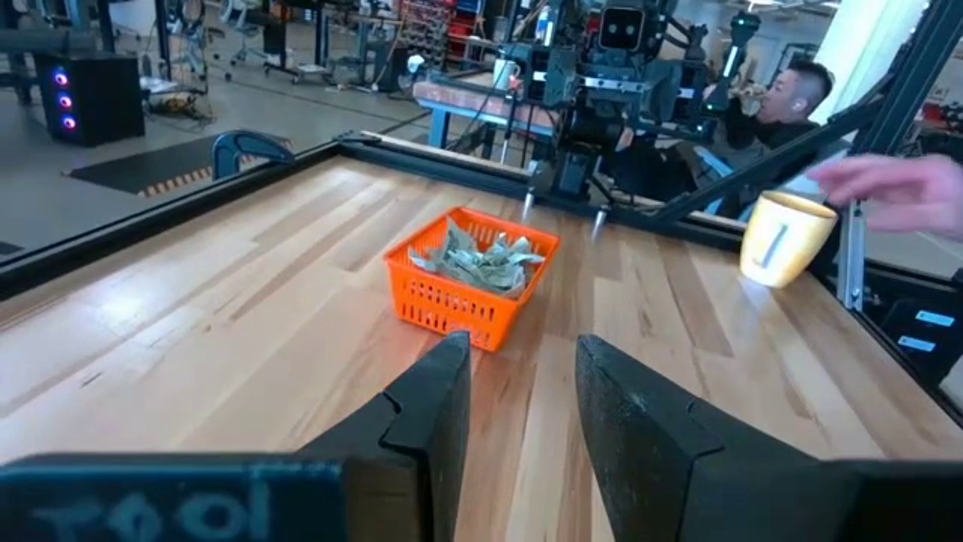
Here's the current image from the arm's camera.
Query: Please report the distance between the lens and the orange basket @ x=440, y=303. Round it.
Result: I'd say 0.37 m.
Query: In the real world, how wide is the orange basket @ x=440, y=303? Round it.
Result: Roughly 0.11 m.
